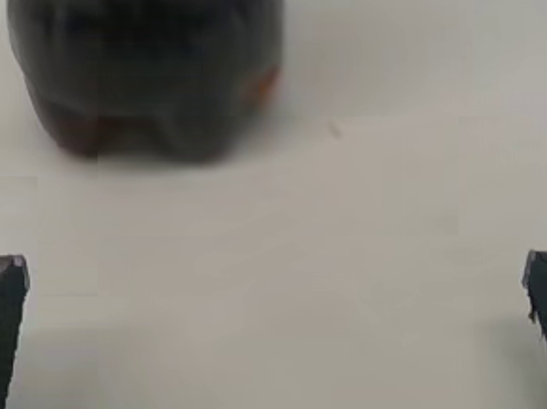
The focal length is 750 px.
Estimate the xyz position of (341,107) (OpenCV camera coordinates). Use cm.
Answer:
(1.5, -2.1, 16.4)

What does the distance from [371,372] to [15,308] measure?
2.14 inches

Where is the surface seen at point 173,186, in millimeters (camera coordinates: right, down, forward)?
(-19, -3, 142)

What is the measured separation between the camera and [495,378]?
11.3 centimetres

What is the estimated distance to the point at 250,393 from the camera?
112 millimetres

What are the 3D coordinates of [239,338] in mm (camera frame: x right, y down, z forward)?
(-6, 22, 118)

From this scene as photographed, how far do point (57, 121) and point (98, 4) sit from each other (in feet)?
0.100

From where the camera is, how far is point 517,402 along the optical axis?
0.361ft

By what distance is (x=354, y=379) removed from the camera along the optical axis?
0.375ft

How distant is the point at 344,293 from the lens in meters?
0.125

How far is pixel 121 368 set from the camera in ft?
0.366

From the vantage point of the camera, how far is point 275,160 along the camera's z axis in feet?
0.490

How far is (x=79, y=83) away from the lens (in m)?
0.129

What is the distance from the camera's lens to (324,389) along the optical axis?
0.113m

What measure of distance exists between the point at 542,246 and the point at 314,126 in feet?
0.172

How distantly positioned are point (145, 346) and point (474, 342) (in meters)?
0.052

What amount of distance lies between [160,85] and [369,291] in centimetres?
5.1
